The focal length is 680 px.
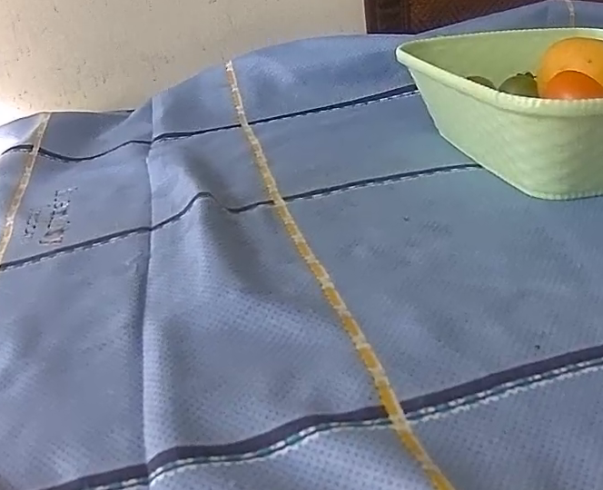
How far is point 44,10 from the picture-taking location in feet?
1.641

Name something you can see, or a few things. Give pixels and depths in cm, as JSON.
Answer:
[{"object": "basket", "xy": [594, 144], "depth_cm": 28.0}, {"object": "tablecloth", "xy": [294, 317], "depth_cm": 23.7}]

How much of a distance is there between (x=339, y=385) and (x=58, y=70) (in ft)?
1.411

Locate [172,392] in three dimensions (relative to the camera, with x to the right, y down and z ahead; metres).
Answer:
(-0.042, 0.047, 0.212)

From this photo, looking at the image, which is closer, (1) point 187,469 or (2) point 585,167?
(1) point 187,469

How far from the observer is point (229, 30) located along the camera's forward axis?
1.770 feet

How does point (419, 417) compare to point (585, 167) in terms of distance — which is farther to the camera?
point (585, 167)

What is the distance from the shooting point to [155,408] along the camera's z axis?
0.206m

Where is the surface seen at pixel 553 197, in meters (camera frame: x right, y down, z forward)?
(0.117, -0.025, 0.302)

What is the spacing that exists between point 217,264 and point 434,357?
0.329ft

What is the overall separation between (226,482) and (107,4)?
1.460 ft

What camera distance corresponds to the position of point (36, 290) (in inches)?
11.37

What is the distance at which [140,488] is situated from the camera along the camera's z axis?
7.04 inches

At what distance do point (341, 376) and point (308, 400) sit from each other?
1.5 centimetres

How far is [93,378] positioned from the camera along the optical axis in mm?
226

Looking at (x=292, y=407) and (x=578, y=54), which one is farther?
(x=578, y=54)

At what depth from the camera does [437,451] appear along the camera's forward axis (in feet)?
0.584

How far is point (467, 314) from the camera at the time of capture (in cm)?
23.0
